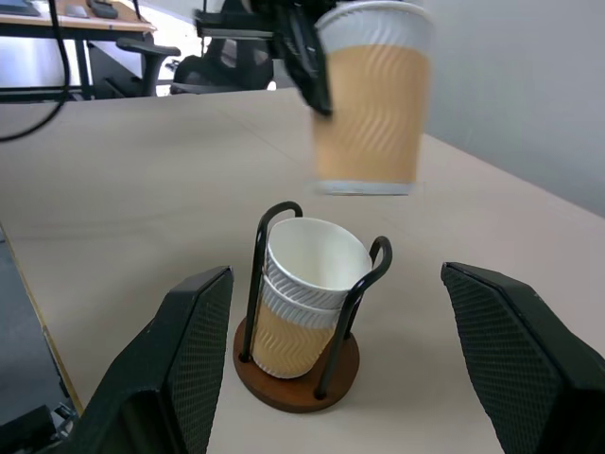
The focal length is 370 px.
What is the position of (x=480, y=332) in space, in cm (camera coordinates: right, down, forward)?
(4.1, 2.4, 8.4)

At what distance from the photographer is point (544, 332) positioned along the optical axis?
6.7 centimetres

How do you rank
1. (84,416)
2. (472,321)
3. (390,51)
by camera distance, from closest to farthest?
(84,416)
(472,321)
(390,51)

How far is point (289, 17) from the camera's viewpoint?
206 mm

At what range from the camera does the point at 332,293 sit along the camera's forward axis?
0.219 m

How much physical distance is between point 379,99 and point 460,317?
13.2cm

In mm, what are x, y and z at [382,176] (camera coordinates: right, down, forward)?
(45, -27, 200)

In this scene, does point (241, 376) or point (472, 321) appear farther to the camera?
point (241, 376)

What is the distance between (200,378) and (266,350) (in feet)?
0.646

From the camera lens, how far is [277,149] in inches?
24.82

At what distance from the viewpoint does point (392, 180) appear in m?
0.202

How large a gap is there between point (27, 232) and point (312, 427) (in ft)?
1.132

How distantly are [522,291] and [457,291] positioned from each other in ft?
0.067

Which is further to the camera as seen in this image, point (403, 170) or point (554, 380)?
point (403, 170)

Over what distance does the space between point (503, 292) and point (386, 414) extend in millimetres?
228

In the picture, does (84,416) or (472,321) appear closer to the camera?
(84,416)

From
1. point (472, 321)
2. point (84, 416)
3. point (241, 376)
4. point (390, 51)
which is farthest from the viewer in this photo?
point (241, 376)

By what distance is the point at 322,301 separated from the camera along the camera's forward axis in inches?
8.78

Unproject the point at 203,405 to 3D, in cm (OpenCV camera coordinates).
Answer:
(-1.9, 3.6, 7.6)

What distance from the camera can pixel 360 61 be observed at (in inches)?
7.49

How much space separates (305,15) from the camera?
20.6cm

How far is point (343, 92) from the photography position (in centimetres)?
19.7

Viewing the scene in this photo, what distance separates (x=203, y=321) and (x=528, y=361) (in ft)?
0.206
